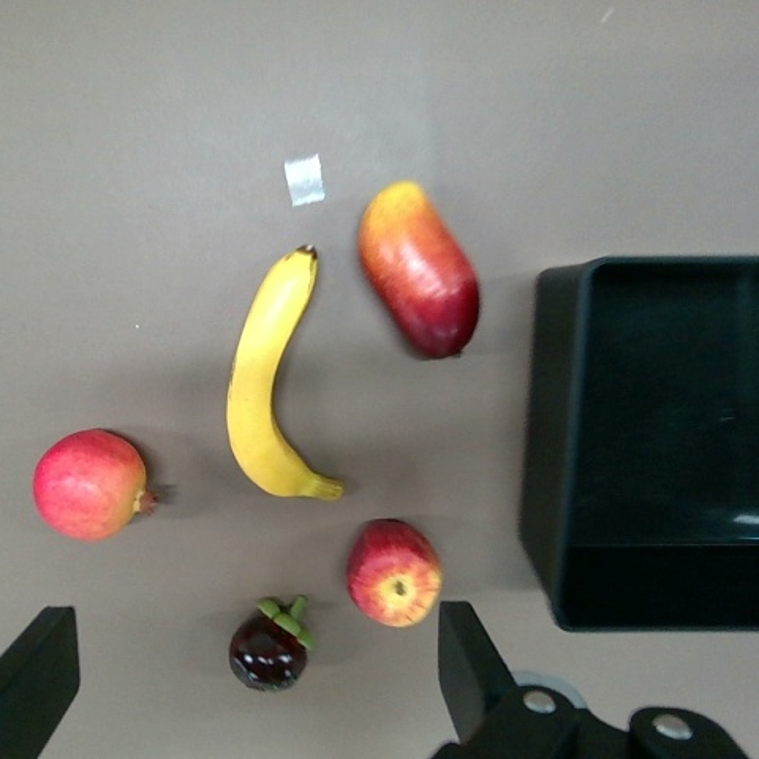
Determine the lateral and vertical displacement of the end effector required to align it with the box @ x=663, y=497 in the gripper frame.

Go 0.298m right and 0.054m down.

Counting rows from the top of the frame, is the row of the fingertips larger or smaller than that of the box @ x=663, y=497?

The row number is larger for the fingertips.

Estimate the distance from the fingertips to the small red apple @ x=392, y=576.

Looks like 0.290m.

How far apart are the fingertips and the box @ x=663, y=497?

0.438m from the fingertips.

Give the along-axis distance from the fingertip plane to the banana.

0.283m ahead.

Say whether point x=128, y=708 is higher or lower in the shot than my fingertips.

Point x=128, y=708 is lower in the shot.

